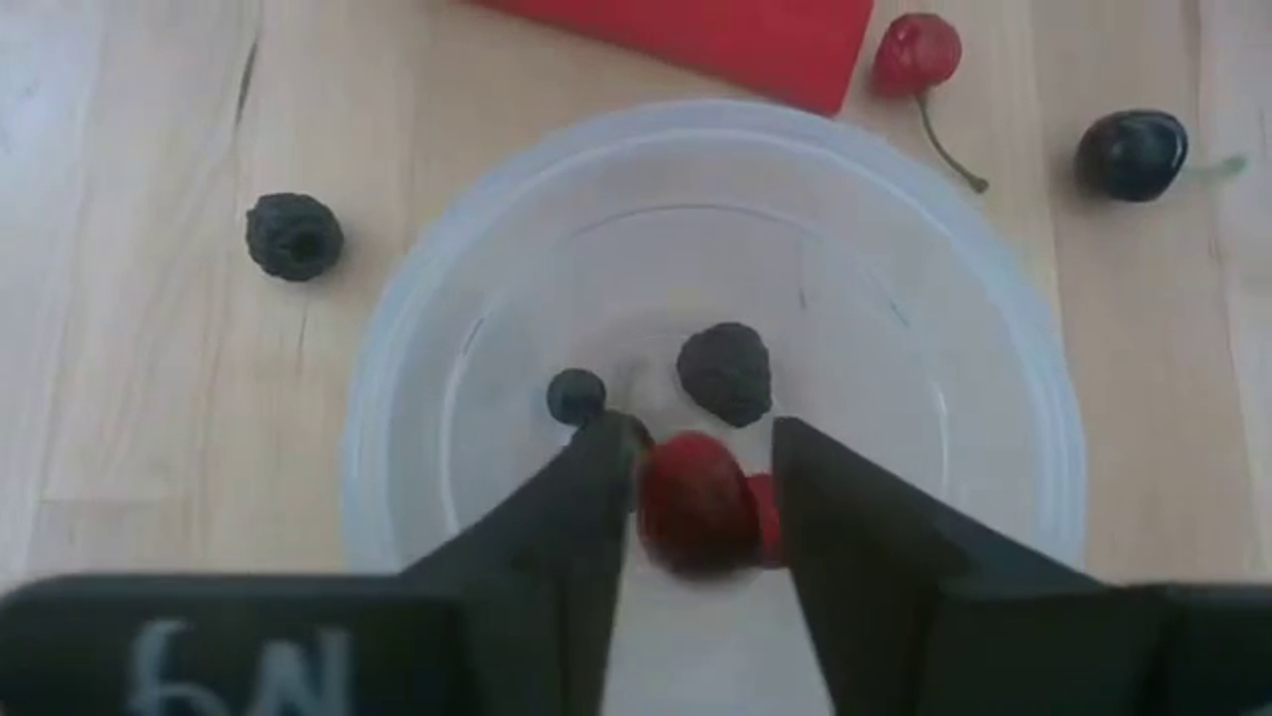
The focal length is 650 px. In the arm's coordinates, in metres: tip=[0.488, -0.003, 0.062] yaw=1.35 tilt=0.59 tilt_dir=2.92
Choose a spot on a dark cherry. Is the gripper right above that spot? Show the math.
Dark cherry: at (1133, 154)
Spot straight below the gripper: (698, 471)
Offset right in the picture ≈ 0.125 m
Offset up in the picture ≈ 0.090 m
Picture right, in the arm's axes = (cos(yaw), sin(yaw)) = (cos(1.35), sin(1.35)) = (0.219, 0.976)
Picture up, in the arm's axes = (-sin(yaw), cos(yaw)) = (-0.976, 0.219)
Move = offset right × picture right + offset up × picture up = 0.125 × (0.219, 0.976) + 0.090 × (-0.976, 0.219) = (-0.060, 0.142) m
Target = tip + move = (0.488, -0.003) + (-0.060, 0.142) = (0.428, 0.139) m
Distance to move = √((-0.060)² + 0.142²) = 0.154 m
Lined up (within 0.02 m)? 0.154 ≥ 0.02, so no
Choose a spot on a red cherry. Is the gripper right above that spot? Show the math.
Red cherry: at (694, 504)
Spot straight below the gripper: (698, 471)
Offset right in the picture ≈ -0.002 m
Offset up in the picture ≈ -0.006 m
Picture right, in the arm's axes = (cos(yaw), sin(yaw)) = (cos(1.35), sin(1.35)) = (0.219, 0.976)
Picture up, in the arm's axes = (-sin(yaw), cos(yaw)) = (-0.976, 0.219)
Move = offset right × picture right + offset up × picture up = -0.002 × (0.219, 0.976) + (-0.006) × (-0.976, 0.219) = (0.005, -0.003) m
Target = tip + move = (0.488, -0.003) + (0.005, -0.003) = (0.493, -0.006) m
Distance to move = √(0.005² + (-0.003)²) = 0.006 m
Lined up (within 0.02 m)? 0.006 < 0.02, so yes
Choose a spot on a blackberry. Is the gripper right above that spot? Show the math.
Blackberry: at (295, 235)
Spot straight below the gripper: (698, 471)
Offset right in the picture ≈ -0.100 m
Offset up in the picture ≈ 0.064 m
Picture right, in the arm's axes = (cos(yaw), sin(yaw)) = (cos(1.35), sin(1.35)) = (0.219, 0.976)
Picture up, in the arm's axes = (-sin(yaw), cos(yaw)) = (-0.976, 0.219)
Move = offset right × picture right + offset up × picture up = -0.100 × (0.219, 0.976) + 0.064 × (-0.976, 0.219) = (-0.084, -0.084) m
Target = tip + move = (0.488, -0.003) + (-0.084, -0.084) = (0.404, -0.087) m
Distance to move = √((-0.084)² + (-0.084)²) = 0.119 m
Lined up (within 0.02 m)? 0.119 ≥ 0.02, so no
